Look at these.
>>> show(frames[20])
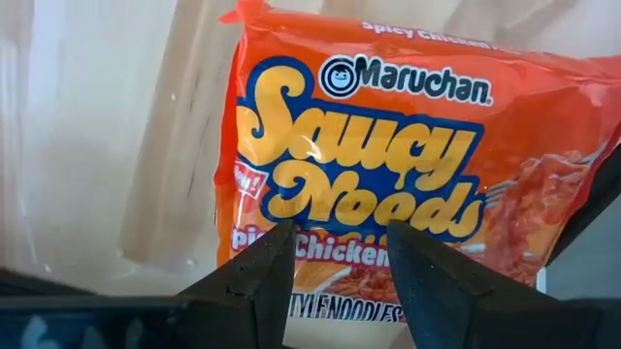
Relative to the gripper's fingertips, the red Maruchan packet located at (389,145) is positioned 0.01 meters right, 0.03 meters up and 0.00 meters back.
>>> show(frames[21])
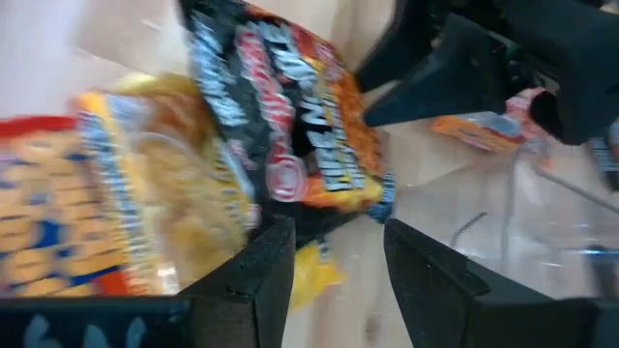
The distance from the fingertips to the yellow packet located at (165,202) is 0.08 meters.
